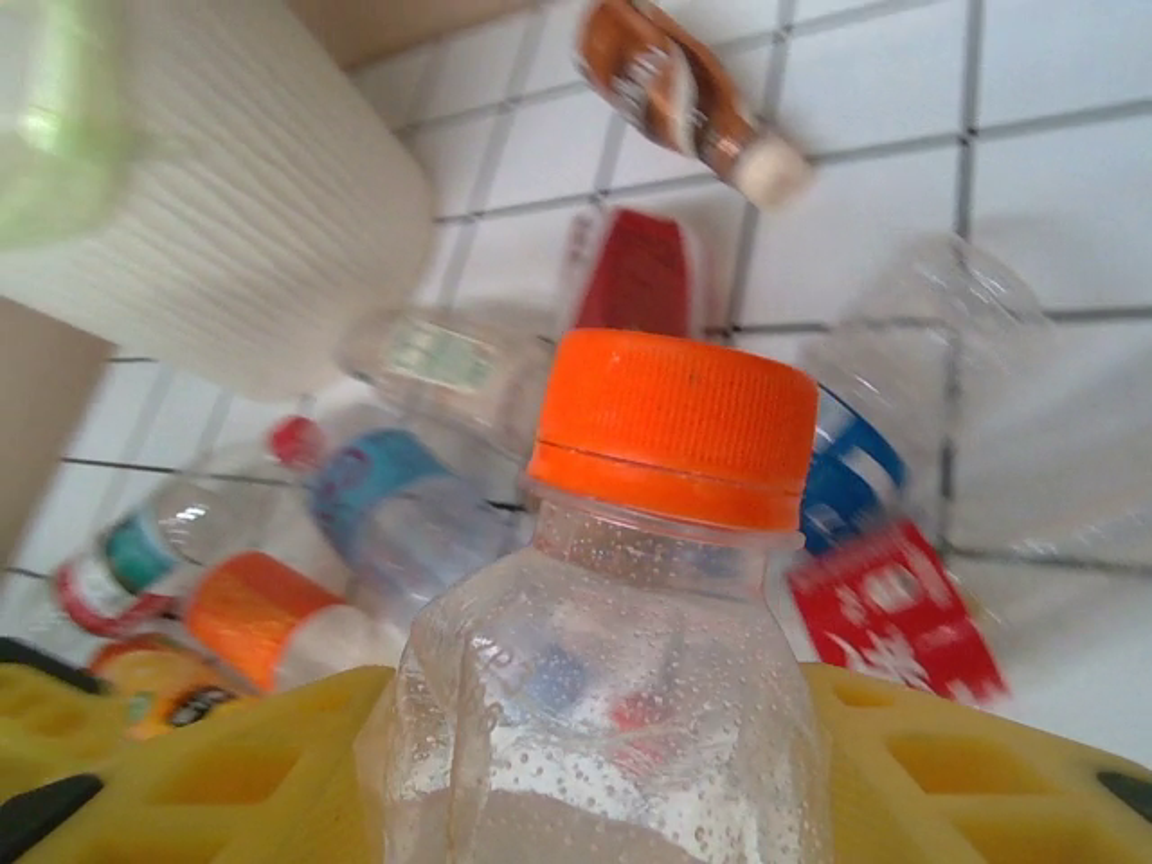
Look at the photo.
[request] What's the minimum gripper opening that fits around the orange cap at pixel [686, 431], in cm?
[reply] ~1.6 cm.
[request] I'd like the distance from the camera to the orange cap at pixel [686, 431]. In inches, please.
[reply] ~2.6 in.
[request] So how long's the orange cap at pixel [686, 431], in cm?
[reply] ~2.8 cm.
